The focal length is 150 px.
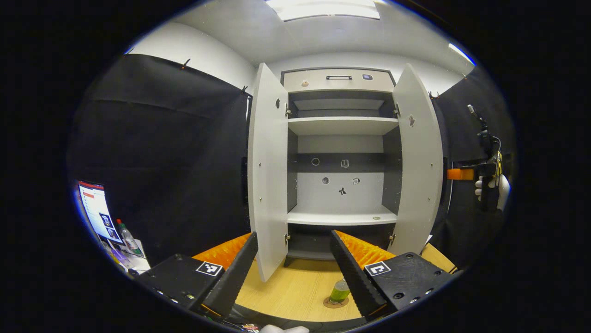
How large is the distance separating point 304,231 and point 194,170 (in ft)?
2.569

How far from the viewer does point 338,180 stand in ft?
2.574

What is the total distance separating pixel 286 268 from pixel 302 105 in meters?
0.938

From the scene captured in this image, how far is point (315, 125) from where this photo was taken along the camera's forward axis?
0.609 m

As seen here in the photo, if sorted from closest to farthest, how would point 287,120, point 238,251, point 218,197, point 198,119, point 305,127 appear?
point 238,251 < point 287,120 < point 305,127 < point 198,119 < point 218,197

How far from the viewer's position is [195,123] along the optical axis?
70.7cm

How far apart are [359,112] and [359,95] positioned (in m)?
0.203

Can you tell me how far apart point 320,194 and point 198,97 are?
101.3cm

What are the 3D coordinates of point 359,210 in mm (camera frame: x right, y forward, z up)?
(305, 675, -231)

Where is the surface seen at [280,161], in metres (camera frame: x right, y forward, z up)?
(-0.060, 0.484, 0.028)

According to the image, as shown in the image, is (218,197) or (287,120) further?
(218,197)

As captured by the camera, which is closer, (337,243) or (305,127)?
(337,243)

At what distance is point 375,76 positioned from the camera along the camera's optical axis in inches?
17.92

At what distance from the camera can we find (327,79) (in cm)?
50.7

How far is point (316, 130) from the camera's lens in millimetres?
693

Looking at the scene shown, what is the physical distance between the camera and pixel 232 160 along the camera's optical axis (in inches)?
40.22

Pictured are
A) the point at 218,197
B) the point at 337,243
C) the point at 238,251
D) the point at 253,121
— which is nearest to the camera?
the point at 238,251

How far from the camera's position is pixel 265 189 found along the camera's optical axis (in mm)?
380

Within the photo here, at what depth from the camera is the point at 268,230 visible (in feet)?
1.300

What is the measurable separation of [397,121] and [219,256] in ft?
2.168

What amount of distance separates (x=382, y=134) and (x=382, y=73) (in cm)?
36.3

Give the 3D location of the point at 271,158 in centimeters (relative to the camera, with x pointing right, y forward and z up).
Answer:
(-7.7, 41.6, 3.5)
